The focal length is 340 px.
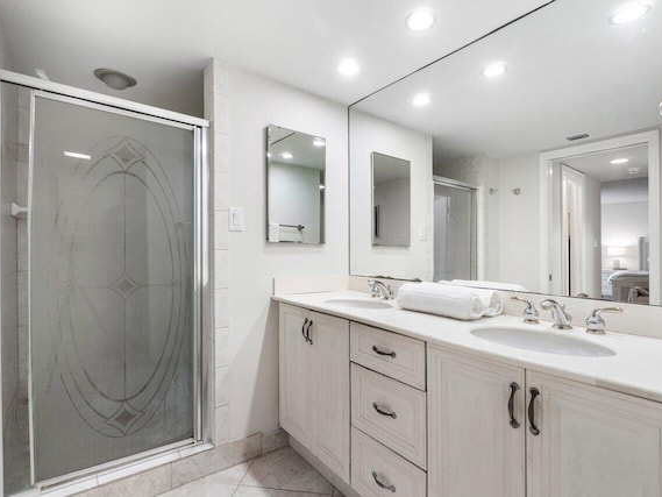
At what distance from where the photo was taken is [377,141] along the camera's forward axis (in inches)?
86.6

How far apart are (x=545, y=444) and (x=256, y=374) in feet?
4.76

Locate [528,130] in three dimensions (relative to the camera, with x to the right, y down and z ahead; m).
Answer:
(0.89, -0.53, 1.49)

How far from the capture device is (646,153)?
1128mm

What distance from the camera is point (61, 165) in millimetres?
1496

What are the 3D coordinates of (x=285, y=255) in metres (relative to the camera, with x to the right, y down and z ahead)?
(-0.27, 0.04, 2.01)

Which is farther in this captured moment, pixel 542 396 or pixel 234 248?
pixel 234 248

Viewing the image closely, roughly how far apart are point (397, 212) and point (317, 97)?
892mm

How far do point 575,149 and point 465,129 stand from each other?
58cm

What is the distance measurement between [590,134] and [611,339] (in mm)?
763

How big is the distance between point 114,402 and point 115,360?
0.20 meters

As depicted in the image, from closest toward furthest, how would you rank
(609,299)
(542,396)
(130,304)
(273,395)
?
(542,396), (609,299), (130,304), (273,395)

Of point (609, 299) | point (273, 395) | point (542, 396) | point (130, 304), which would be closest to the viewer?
point (542, 396)

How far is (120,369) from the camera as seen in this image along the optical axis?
164 cm

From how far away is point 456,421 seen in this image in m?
1.01

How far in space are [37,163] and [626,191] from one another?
2.30 metres

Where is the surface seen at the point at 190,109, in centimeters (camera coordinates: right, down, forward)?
(-100, -98, 242)

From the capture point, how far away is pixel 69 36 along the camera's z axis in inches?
62.1

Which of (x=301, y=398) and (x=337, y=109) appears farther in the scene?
(x=337, y=109)

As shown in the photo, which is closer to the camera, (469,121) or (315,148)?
(469,121)

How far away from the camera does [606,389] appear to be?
2.37 feet

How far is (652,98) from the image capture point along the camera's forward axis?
1106 millimetres

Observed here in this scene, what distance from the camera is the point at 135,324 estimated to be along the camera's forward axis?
168cm
